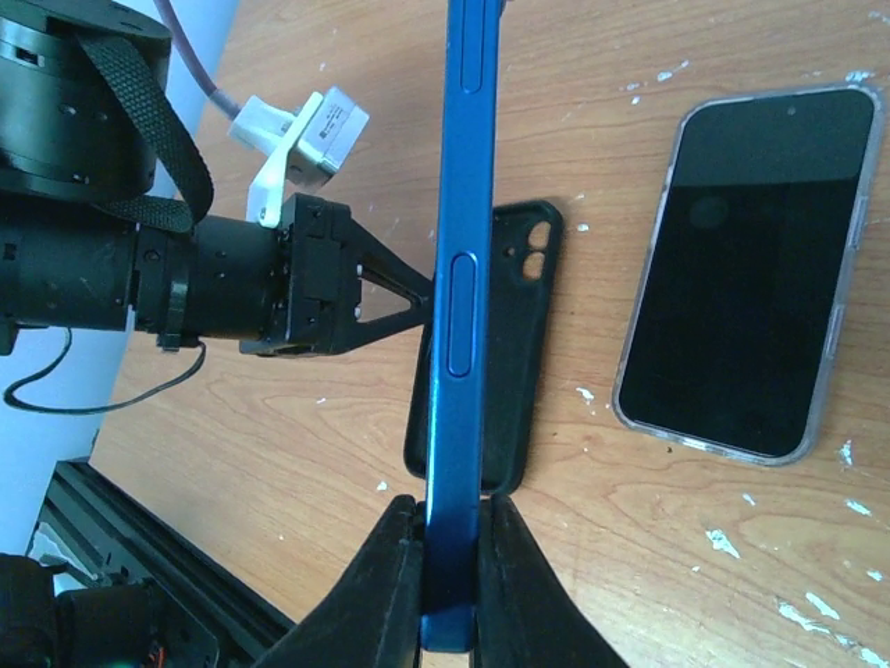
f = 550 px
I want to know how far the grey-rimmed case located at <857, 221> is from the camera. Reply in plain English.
The grey-rimmed case located at <857, 221> has a depth from the camera of 195 millimetres.
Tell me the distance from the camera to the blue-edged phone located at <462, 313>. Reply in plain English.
The estimated depth of the blue-edged phone located at <462, 313> from the camera is 74 millimetres.
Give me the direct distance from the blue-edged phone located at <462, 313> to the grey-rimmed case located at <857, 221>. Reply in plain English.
Measured point to point, the blue-edged phone located at <462, 313> and the grey-rimmed case located at <857, 221> are 195 millimetres apart.
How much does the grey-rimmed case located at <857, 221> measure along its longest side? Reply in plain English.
The estimated length of the grey-rimmed case located at <857, 221> is 152 millimetres.
